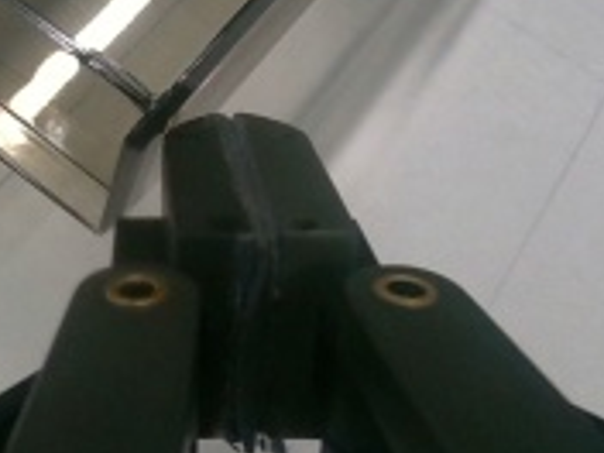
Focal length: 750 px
What's the 3D distance pixel column 8, row 324 to pixel column 403, row 104?
1. 10 centimeters 2. 21 centimeters
-> 1.
Identify whichever of pixel column 8, row 324 and pixel column 324, row 173 lies farther from the camera.
1. pixel column 324, row 173 2. pixel column 8, row 324
-> 2.
Please estimate how far pixel column 410, row 163 lies from pixel column 324, row 173.
1. 3 centimeters 2. 7 centimeters 3. 14 centimeters
-> 2.
